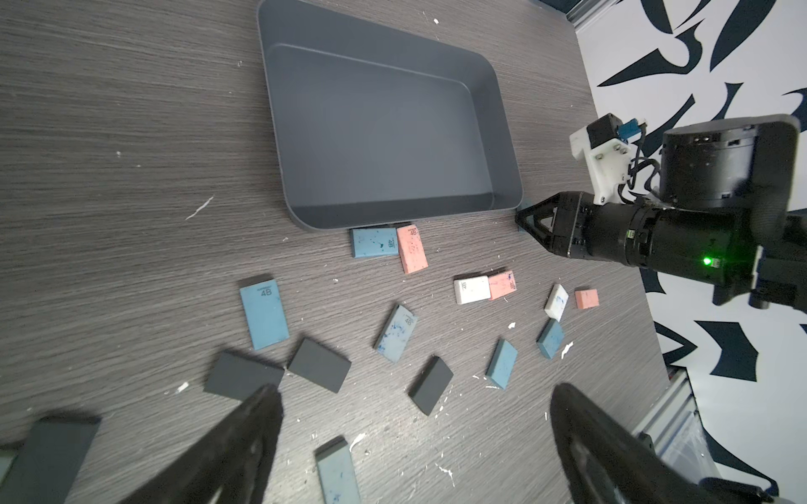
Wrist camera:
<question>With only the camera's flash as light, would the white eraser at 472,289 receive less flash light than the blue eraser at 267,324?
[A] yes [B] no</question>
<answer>[A]</answer>
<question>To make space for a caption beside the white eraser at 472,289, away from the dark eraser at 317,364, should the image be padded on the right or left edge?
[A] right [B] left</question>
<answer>[A]</answer>
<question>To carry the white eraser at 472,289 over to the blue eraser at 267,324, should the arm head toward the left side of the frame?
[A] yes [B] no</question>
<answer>[A]</answer>
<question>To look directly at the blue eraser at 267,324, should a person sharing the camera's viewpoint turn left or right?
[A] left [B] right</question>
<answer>[A]</answer>
